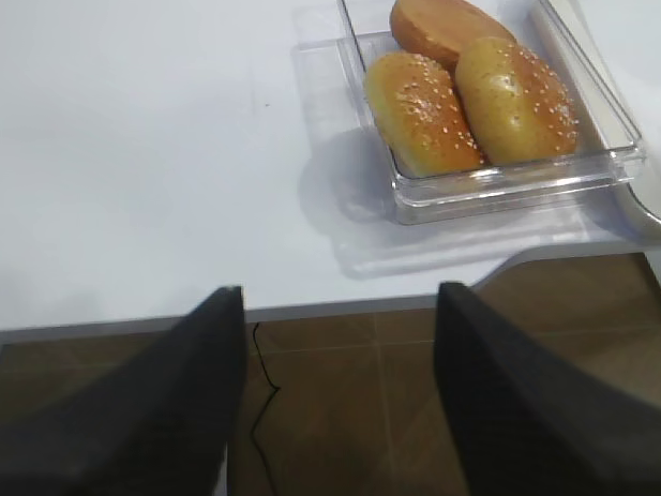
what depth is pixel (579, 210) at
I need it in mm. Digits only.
329
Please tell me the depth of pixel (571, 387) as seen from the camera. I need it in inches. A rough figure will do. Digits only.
3
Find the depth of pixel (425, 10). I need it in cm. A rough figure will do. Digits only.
36
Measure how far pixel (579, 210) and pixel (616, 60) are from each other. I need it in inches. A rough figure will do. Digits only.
6
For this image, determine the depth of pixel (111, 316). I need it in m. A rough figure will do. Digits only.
0.30
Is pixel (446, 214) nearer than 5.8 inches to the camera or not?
no
